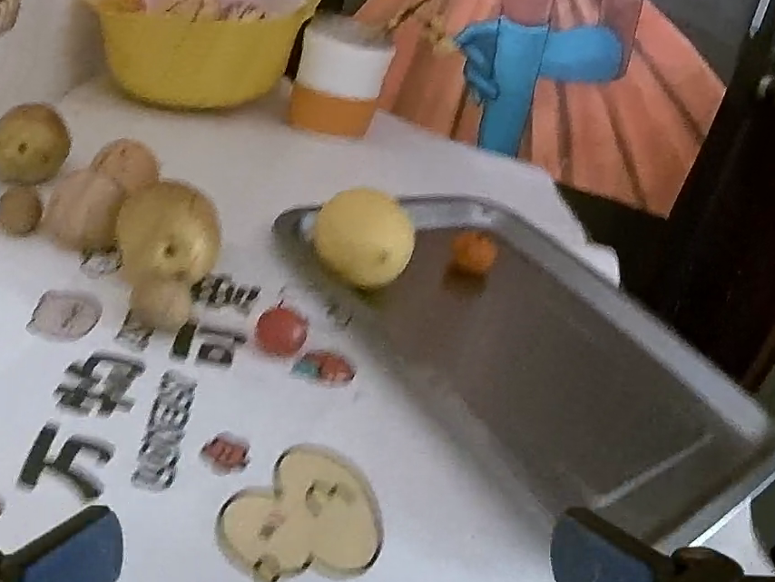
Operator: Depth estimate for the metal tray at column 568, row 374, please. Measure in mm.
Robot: Roughly 359 mm.
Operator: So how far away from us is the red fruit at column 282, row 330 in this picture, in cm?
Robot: Roughly 31.2 cm.
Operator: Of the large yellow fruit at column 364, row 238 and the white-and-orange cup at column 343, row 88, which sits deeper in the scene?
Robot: The white-and-orange cup.
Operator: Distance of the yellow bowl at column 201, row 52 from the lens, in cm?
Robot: Roughly 49.9 cm.
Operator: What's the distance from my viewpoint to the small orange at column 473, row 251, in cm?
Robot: Roughly 41.8 cm.
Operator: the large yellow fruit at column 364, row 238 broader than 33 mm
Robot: Yes.
